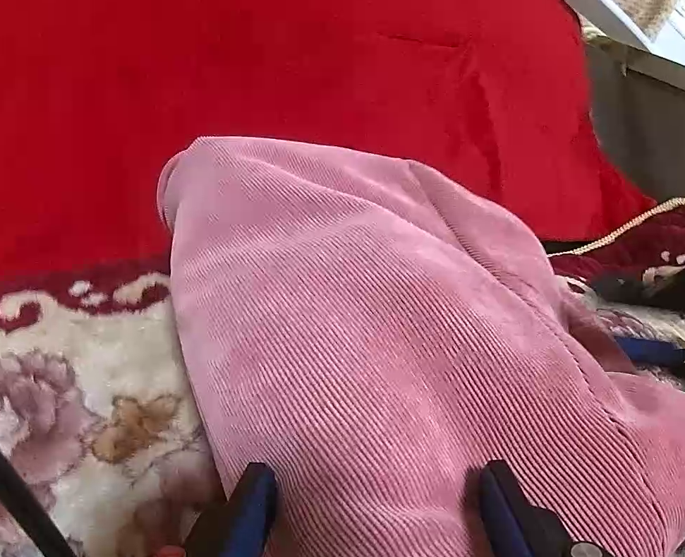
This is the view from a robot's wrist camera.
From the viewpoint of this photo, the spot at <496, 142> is 52 centimetres away.
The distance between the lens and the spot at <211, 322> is 17 centimetres.
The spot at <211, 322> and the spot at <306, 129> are 32 centimetres apart.
